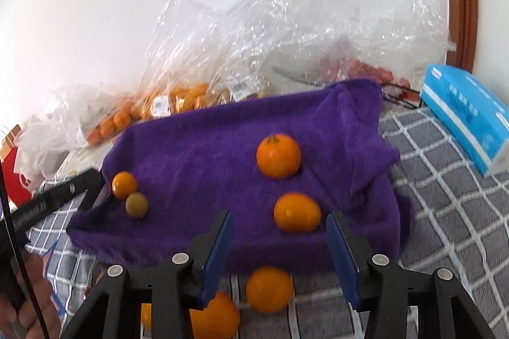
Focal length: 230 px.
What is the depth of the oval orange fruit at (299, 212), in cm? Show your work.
Actual size ≈ 3.6 cm
Edge pixels: (273, 212), (322, 212)
Size in the image = 322 - 273 = 49 px
Depth = focal length · actual size / size in the image = 230 · 3.6 / 49 = 16.9 cm
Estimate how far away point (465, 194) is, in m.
0.16
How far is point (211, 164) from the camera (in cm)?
25.6
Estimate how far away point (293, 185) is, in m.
0.21
